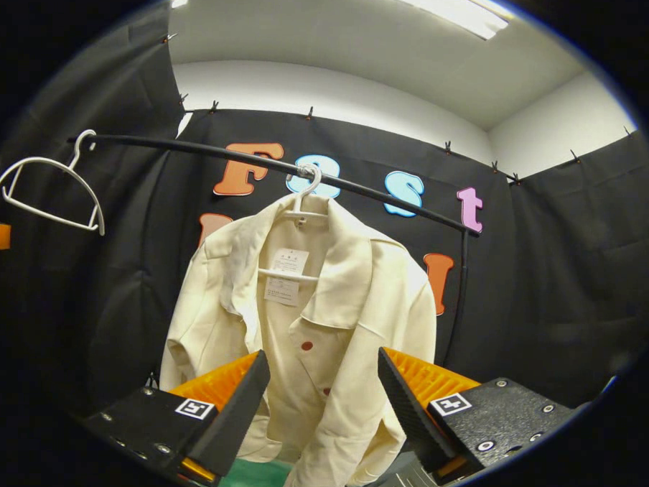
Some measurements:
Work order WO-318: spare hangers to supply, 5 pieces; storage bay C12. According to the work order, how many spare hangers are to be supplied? 5 pieces
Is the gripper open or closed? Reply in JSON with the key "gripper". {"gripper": "open"}
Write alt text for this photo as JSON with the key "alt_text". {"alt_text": "A cream jacket on a white hanger hangs from a black rail, with colourful letters on a black curtain behind it."}
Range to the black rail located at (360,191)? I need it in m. 0.410
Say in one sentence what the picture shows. A cream jacket hangs on a black rail in front of dark curtains with colourful letters, seen between the two fingers of a gripper, with an empty white hanger to the left.
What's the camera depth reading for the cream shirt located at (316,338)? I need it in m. 0.296
